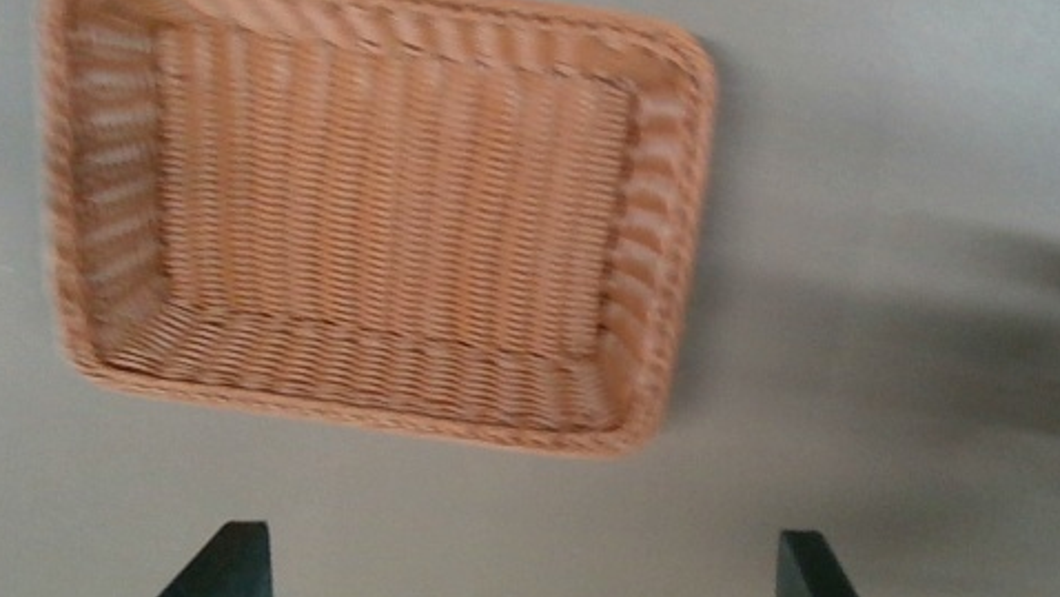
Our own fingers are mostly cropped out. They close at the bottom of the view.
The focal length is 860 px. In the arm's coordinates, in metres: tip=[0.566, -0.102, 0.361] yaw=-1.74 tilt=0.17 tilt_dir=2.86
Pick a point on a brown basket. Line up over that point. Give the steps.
Brown basket: at (358, 198)
Spot straight below the gripper: (571, 205)
Gap right in the image ≈ -0.128 m
Gap up in the image ≈ 0.007 m
Image right, in the arm's axes = (cos(yaw), sin(yaw)) = (cos(-1.74), sin(-1.74)) = (-0.168, -0.986)
Image up, in the arm's axes = (-sin(yaw), cos(yaw)) = (0.986, -0.168)
Move = gap right × image right + gap up × image up = -0.128 × (-0.168, -0.986) + 0.007 × (0.986, -0.168) = (0.028, 0.125) m
New position = tip + move = (0.566, -0.102) + (0.028, 0.125) = (0.594, 0.023) m
Distance to move = √(0.028² + 0.125²) = 0.128 m
Lined up before moving (within 0.02 m)? 0.128 ≥ 0.02, so no
